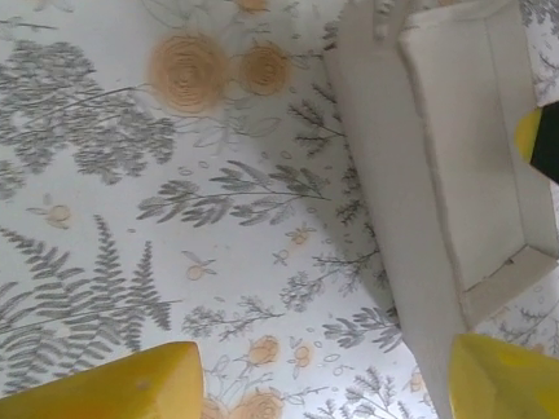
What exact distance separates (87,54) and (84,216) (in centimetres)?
7.6

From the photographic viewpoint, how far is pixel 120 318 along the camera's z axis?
10.38 inches

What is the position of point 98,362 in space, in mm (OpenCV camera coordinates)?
(-90, 76, 263)

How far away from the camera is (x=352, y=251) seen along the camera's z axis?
1.041 feet

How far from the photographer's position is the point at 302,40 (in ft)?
0.920

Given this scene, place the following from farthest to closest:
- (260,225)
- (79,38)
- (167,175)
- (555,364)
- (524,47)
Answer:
1. (524,47)
2. (260,225)
3. (167,175)
4. (79,38)
5. (555,364)

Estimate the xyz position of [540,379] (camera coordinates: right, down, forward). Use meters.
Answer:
(0.038, 0.025, 0.072)

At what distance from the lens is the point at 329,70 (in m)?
0.284

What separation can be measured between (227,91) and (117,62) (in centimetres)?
5.6

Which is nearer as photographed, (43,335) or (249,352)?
(43,335)

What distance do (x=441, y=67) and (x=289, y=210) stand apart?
0.469ft

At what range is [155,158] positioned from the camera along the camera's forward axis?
25.8cm

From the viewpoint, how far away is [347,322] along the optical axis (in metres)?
0.325

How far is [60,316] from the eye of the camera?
0.252 meters

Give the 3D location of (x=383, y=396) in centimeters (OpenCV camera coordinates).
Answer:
(7.2, 12.8, 34.7)

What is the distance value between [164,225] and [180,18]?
0.345ft

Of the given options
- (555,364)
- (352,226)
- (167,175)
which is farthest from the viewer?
(352,226)

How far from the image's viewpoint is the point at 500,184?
1.194 feet

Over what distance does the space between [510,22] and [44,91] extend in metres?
0.305

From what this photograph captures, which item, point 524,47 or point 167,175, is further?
point 524,47

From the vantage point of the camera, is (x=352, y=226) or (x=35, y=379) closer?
(x=35, y=379)

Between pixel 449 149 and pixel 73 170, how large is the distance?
236 mm

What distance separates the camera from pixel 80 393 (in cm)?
7.6
